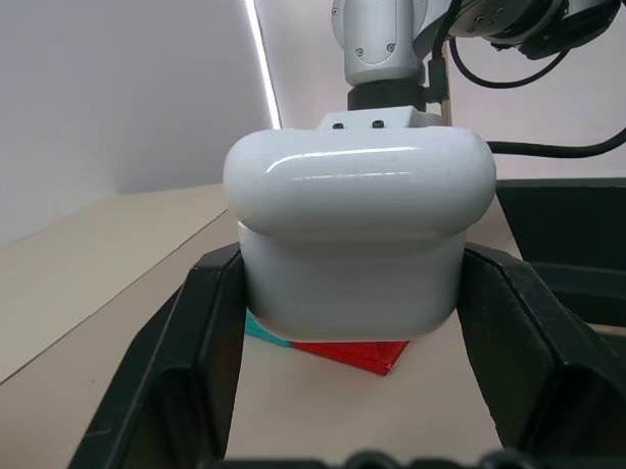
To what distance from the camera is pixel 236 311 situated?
86 mm

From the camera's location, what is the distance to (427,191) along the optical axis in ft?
0.226

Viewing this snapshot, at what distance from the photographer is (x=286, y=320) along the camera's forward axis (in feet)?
0.298

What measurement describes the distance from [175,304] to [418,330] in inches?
2.05

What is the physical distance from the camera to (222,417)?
0.229 feet

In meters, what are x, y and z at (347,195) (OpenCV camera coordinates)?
(0.006, -0.007, 0.070)

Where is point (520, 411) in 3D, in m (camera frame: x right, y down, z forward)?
(0.034, 0.029, 0.066)

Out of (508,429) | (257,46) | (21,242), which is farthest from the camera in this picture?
(257,46)

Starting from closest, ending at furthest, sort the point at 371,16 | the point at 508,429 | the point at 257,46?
the point at 508,429, the point at 371,16, the point at 257,46

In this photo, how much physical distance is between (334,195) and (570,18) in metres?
0.311

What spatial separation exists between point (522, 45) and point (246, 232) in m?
0.314

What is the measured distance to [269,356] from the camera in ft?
0.841

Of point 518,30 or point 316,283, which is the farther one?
point 518,30

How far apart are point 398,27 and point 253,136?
19.6 centimetres

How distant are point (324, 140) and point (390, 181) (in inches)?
0.57

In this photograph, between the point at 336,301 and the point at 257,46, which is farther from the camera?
the point at 257,46

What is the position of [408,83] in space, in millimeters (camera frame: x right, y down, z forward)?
(57, -91, 240)

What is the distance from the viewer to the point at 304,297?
0.287 feet

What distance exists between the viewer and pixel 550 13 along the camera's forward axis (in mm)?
272

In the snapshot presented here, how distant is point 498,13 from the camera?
0.848 feet

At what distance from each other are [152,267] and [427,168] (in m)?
0.428

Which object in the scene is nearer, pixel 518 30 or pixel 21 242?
pixel 518 30

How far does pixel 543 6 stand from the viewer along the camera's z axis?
10.48 inches
